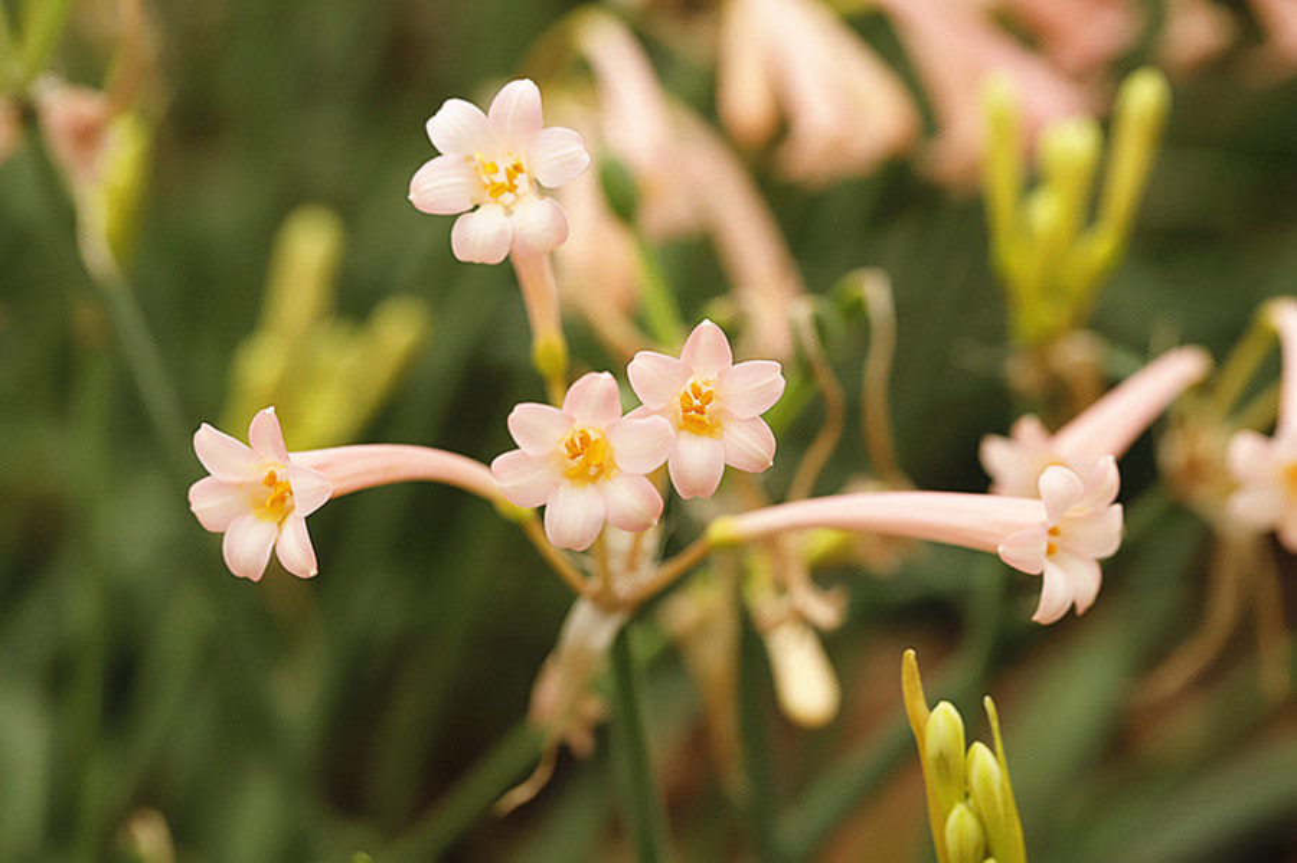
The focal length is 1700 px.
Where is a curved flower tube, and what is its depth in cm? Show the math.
Position in the image: (979, 525)
Opposite edges: (714, 522), (1120, 536)
Apparent span = √((1120 - 714)² + (536 - 522)²) = 406 px
Physical span ≈ 4.6 cm
Distance from the camera = focal length × physical span / apparent span = 1700 × 4.6 / 406 = 19.3 cm
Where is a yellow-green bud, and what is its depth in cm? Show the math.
Position in the image: (944, 755)
Opposite edges: (943, 702), (947, 811)
Apparent span = √((947 - 943)² + (811 - 702)²) = 109 px
Physical span ≈ 1.2 cm
Distance from the camera = focal length × physical span / apparent span = 1700 × 1.2 / 109 = 18.7 cm
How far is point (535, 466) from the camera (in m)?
0.177
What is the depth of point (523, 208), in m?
0.183
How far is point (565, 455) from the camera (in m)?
0.178
